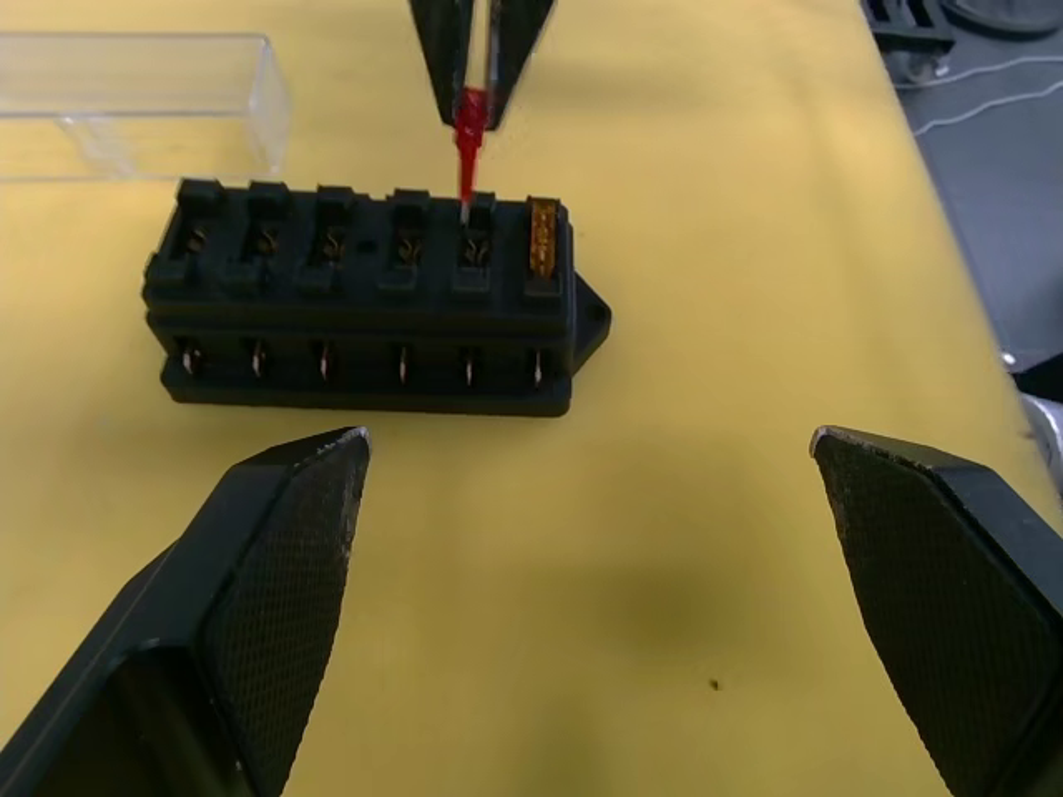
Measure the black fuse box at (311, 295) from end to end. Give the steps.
Actual size ≈ 10.2 cm
Edges: (143, 289), (608, 308)
Size in pixels = √((608 - 143)² + (308 - 289)²) = 465 px
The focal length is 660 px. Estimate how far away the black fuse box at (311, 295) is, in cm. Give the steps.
Distance from the camera = focal length × actual size / size in pixels = 660 × 10.2 / 465 = 14.5 cm
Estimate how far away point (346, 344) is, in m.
0.141
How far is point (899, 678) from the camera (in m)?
0.079
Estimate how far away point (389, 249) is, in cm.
14.2
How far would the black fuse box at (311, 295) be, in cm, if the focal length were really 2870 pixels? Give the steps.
Distance from the camera = focal length × actual size / size in pixels = 2870 × 10.2 / 465 = 63.0 cm
